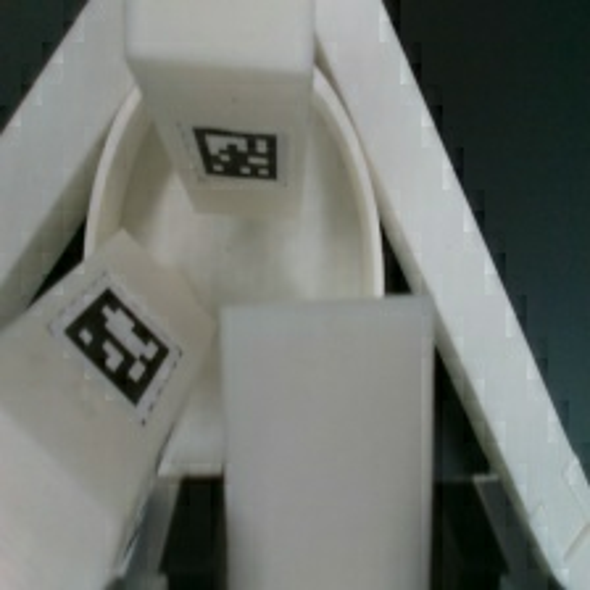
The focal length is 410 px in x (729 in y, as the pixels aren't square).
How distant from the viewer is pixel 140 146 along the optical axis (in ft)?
0.518

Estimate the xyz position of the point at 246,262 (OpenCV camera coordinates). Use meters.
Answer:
(-0.021, -0.006, 0.164)

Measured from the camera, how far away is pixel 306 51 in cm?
7.5

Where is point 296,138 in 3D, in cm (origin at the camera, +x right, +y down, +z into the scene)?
(-0.1, -2.0, 9.6)

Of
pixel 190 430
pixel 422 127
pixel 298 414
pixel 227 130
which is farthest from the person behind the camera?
pixel 190 430

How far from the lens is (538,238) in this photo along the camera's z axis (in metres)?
0.175

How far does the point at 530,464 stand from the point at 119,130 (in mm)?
156

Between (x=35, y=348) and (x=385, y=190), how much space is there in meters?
0.105

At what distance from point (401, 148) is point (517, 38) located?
6.8cm

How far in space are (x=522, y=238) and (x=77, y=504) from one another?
170 millimetres

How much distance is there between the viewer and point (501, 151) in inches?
6.80

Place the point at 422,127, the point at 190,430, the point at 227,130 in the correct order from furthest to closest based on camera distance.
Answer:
the point at 190,430 → the point at 422,127 → the point at 227,130

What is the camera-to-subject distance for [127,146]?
147mm

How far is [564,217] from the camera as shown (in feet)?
0.573

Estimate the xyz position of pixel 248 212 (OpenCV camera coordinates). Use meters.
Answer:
(-0.017, -0.015, 0.139)

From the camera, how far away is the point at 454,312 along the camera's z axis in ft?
0.477

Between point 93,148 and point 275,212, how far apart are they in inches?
2.45

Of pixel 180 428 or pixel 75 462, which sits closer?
pixel 75 462

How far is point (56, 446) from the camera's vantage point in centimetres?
8.0

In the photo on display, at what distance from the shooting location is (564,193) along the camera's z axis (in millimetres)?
174

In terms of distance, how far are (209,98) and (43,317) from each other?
0.048 m

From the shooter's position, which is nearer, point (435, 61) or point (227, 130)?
point (227, 130)
